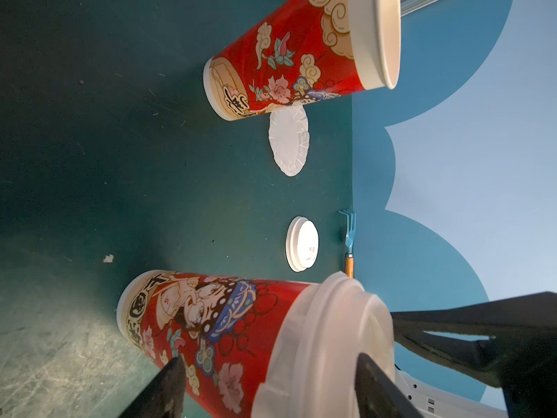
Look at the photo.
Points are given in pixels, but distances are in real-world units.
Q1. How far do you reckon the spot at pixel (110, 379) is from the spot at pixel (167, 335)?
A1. 0.094 m

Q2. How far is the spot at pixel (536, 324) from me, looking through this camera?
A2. 0.110 m

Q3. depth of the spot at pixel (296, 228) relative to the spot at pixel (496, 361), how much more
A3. 0.265 m

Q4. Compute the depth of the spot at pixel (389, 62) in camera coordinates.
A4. 0.168 m

